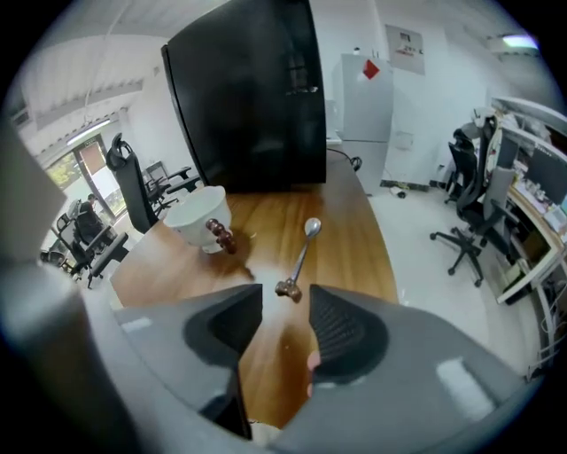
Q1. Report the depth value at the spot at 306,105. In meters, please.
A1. ~0.196 meters

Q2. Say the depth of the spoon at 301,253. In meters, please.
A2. ~0.186 meters

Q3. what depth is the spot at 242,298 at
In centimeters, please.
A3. ~7.5 centimeters

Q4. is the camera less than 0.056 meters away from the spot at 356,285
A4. no

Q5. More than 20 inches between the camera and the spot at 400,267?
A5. yes

